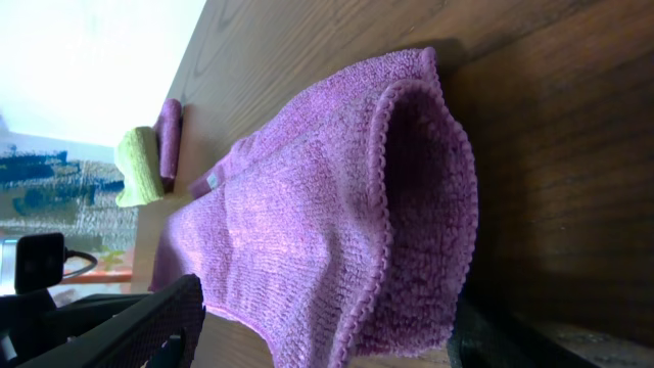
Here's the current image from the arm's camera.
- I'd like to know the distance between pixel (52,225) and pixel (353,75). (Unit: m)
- 1.220 m
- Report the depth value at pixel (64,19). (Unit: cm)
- 56.0 cm
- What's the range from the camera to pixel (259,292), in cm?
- 15.8 cm
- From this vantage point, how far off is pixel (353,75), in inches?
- 5.0 in
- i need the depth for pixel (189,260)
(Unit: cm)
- 24.1 cm
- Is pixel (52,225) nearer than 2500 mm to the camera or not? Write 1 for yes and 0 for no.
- 1
